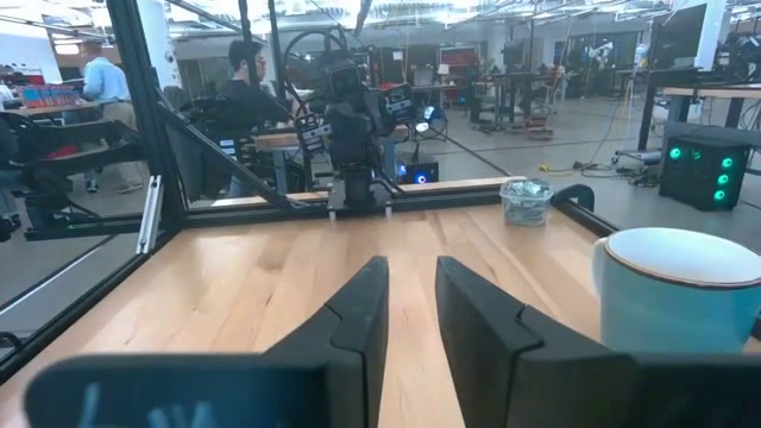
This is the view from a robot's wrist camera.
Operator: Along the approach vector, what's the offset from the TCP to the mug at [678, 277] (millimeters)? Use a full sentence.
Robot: The forward offset of the mug at [678, 277] from the gripper's fingertips along the gripper's axis is 122 millimeters.
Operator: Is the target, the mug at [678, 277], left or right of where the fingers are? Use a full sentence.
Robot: From the hand's current position, the mug at [678, 277] is to the right.
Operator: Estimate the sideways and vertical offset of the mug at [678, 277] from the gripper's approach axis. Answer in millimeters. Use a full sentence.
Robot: The sideways and vertical offset from the gripper's axis to the mug at [678, 277] is 183 millimeters right and 71 millimeters down.
